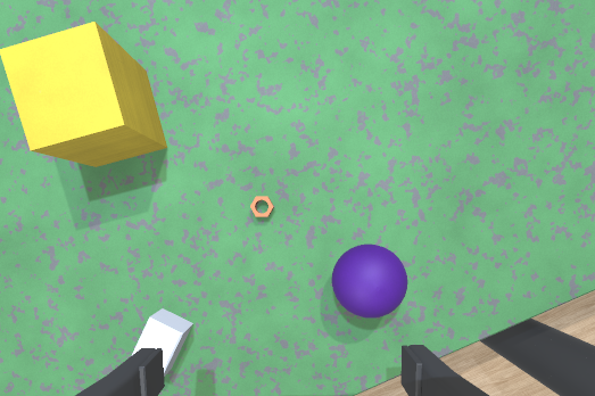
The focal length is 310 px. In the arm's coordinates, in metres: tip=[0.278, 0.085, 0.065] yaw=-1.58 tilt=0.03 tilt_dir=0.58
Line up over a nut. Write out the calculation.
Nut: pixel (255, 206)
Going straight down, the gripper lands at: (287, 313)
Gap right in the picture ≈ -0.019 m
Gap up in the picture ≈ 0.071 m
Picture right, in the arm's axes = (cos(yaw), sin(yaw)) = (cos(-1.58), sin(-1.58)) = (-0.009, -1.000)
Picture up, in the arm's axes = (-sin(yaw), cos(yaw)) = (1.000, -0.009)
Move = gap right × picture right + gap up × picture up = -0.019 × (-0.009, -1.000) + 0.071 × (1.000, -0.009) = (0.071, 0.018) m
Goal = tip + move = (0.278, 0.085) + (0.071, 0.018) = (0.349, 0.103) m
Distance to move = √(0.071² + 0.018²) = 0.073 m
Lined up already (within 0.02 m)? 0.073 ≥ 0.02, so no
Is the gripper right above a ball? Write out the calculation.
Ball: pixel (369, 281)
Going straight down, the gripper lands at: (287, 313)
Gap right in the picture ≈ 0.045 m
Gap up in the picture ≈ 0.030 m
Picture right, in the arm's axes = (cos(yaw), sin(yaw)) = (cos(-1.58), sin(-1.58)) = (-0.009, -1.000)
Picture up, in the arm's axes = (-sin(yaw), cos(yaw)) = (1.000, -0.009)
Move = gap right × picture right + gap up × picture up = 0.045 × (-0.009, -1.000) + 0.030 × (1.000, -0.009) = (0.030, -0.045) m
Goal = tip + move = (0.278, 0.085) + (0.030, -0.045) = (0.308, 0.040) m
Distance to move = √(0.030² + (-0.045)²) = 0.054 m
Lined up (within 0.02 m)? 0.054 ≥ 0.02, so no
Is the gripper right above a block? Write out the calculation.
Block: pixel (164, 336)
Going straight down, the gripper lands at: (287, 313)
Gap right in the picture ≈ -0.075 m
Gap up in the picture ≈ -0.007 m
Picture right, in the arm's axes = (cos(yaw), sin(yaw)) = (cos(-1.58), sin(-1.58)) = (-0.009, -1.000)
Picture up, in the arm's axes = (-sin(yaw), cos(yaw)) = (1.000, -0.009)
Move = gap right × picture right + gap up × picture up = -0.075 × (-0.009, -1.000) + (-0.007) × (1.000, -0.009) = (-0.006, 0.075) m
Goal = tip + move = (0.278, 0.085) + (-0.006, 0.075) = (0.272, 0.160) m
Distance to move = √((-0.006)² + 0.075²) = 0.075 m
Lined up (within 0.02 m)? 0.075 ≥ 0.02, so no
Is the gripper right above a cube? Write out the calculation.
Cube: pixel (83, 97)
Going straight down, the gripper lands at: (287, 313)
Gap right in the picture ≈ -0.095 m
Gap up in the picture ≈ 0.123 m
Picture right, in the arm's axes = (cos(yaw), sin(yaw)) = (cos(-1.58), sin(-1.58)) = (-0.009, -1.000)
Picture up, in the arm's axes = (-sin(yaw), cos(yaw)) = (1.000, -0.009)
Move = gap right × picture right + gap up × picture up = -0.095 × (-0.009, -1.000) + 0.123 × (1.000, -0.009) = (0.124, 0.094) m
Goal = tip + move = (0.278, 0.085) + (0.124, 0.094) = (0.402, 0.179) m
Distance to move = √(0.124² + 0.094²) = 0.156 m
Lined up (within 0.02 m)? 0.156 ≥ 0.02, so no
